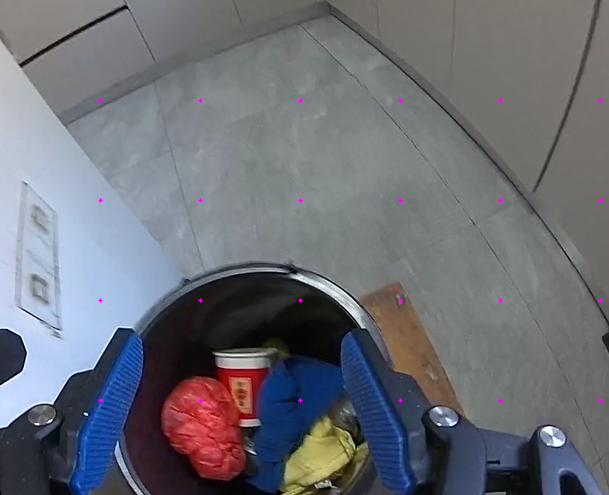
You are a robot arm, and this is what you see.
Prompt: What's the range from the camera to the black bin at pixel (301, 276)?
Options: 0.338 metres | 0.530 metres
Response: 0.338 metres

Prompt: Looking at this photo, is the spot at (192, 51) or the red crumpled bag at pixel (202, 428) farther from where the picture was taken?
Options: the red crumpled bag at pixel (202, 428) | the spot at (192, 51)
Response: the spot at (192, 51)

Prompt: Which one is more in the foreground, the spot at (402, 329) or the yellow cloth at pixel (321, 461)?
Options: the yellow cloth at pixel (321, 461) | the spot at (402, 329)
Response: the yellow cloth at pixel (321, 461)

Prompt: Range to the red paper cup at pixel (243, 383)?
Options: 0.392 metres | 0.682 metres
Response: 0.392 metres

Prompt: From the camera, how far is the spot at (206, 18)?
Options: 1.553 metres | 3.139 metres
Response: 1.553 metres

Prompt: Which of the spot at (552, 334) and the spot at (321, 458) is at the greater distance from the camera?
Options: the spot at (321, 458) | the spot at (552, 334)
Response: the spot at (552, 334)

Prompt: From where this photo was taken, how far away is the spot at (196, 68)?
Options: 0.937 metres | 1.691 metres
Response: 1.691 metres

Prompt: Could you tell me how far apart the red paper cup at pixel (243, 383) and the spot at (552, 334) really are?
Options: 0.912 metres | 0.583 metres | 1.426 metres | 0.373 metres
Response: 0.912 metres

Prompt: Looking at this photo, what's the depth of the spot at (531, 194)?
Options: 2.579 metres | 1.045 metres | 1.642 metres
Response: 1.045 metres

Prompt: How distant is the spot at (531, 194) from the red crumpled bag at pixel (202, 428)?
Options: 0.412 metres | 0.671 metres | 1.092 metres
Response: 1.092 metres

